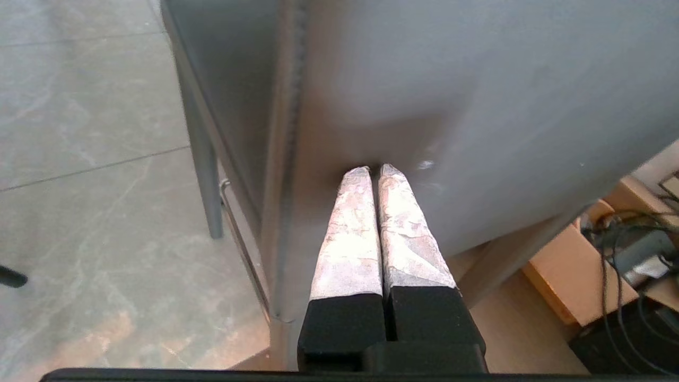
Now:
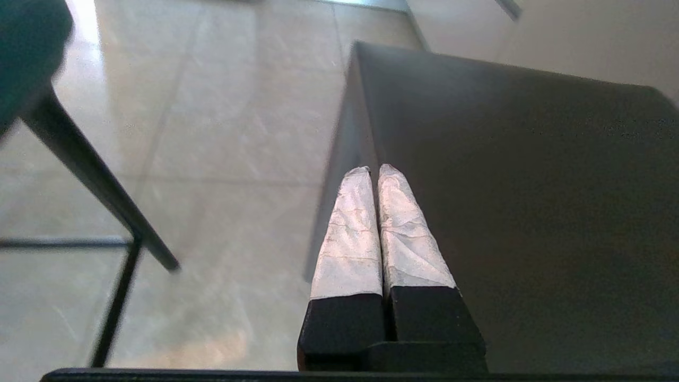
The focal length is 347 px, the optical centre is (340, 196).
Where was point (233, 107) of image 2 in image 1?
[37, 97]
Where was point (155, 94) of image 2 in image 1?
out of view
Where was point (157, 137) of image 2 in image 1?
out of view
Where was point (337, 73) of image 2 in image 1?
[154, 35]
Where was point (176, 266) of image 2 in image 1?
[24, 280]
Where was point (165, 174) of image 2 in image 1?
out of view
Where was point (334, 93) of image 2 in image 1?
[157, 56]
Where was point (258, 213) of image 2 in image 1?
[106, 198]
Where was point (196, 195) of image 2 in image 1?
[22, 202]
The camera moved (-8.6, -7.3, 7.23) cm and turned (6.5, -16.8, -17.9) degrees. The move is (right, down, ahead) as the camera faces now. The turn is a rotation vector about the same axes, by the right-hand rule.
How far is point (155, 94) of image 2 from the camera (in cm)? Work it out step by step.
Match in image 1: out of view, so can't triangulate
Depth by eye: about 116.6 cm
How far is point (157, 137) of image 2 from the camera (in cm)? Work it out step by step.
Match in image 1: out of view, so can't triangulate
Depth by eye: about 103.6 cm
